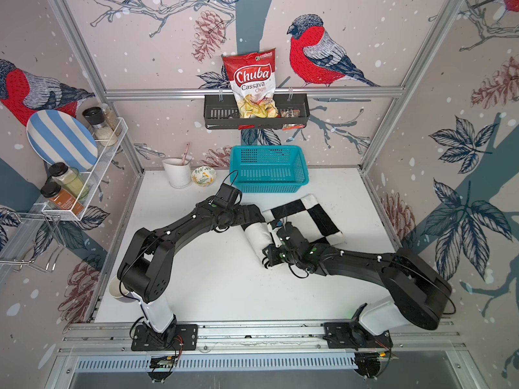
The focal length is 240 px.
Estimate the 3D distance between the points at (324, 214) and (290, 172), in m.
0.296
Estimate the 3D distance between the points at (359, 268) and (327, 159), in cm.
82.0
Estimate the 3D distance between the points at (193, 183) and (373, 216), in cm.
84.2
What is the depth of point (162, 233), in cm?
51.4
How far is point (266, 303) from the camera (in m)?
0.827
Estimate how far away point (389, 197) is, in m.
1.086
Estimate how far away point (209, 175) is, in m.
1.187
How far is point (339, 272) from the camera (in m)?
0.588
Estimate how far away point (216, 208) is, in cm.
68.0
